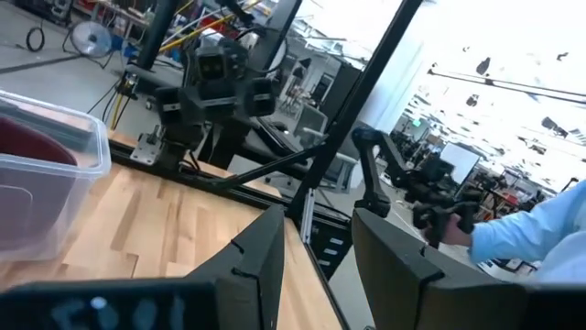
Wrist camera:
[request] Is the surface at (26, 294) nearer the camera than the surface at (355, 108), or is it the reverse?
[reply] the surface at (26, 294)
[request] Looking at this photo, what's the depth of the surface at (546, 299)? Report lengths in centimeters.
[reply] 3.7 cm
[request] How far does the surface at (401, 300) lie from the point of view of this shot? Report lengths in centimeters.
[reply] 7.1 cm
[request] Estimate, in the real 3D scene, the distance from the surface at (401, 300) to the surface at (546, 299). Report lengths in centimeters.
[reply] 3.7 cm
